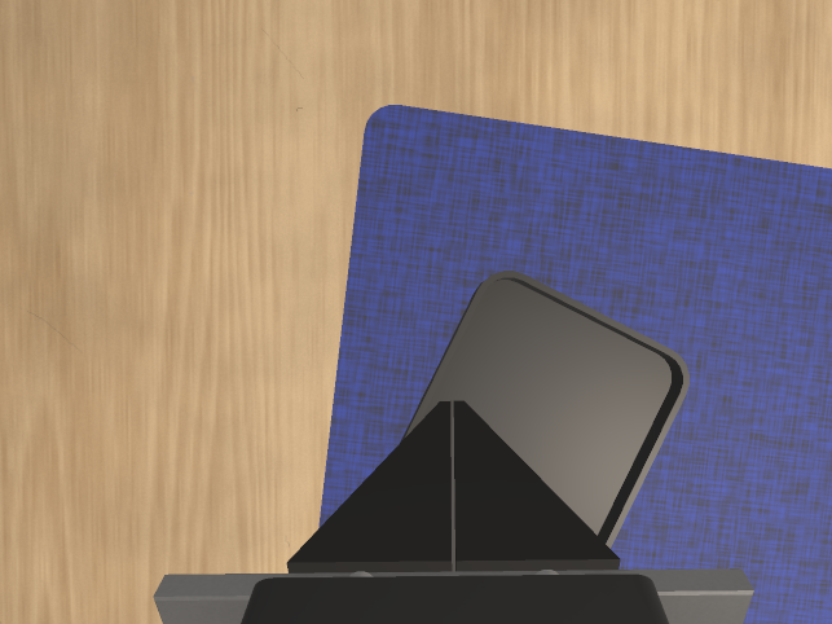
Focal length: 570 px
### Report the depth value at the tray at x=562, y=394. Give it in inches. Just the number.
9.7

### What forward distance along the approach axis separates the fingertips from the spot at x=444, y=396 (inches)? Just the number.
2.7

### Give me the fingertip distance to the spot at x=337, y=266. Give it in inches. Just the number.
4.2

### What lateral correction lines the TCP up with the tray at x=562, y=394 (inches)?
1.9 to the right

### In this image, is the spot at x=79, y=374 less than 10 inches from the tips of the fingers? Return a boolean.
true

